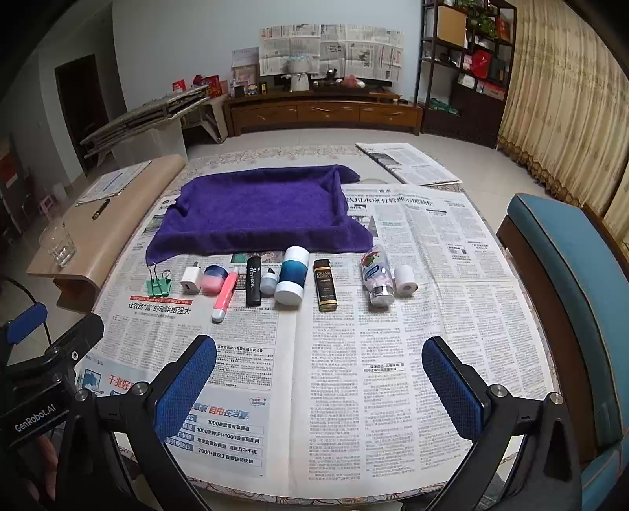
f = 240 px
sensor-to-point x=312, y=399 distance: 9.2 inches
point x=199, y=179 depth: 19.1 inches
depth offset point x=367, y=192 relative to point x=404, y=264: 5.1 inches
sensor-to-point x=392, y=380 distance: 9.7 inches
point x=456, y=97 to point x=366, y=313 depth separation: 58.9 inches
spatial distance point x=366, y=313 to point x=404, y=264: 4.3 inches
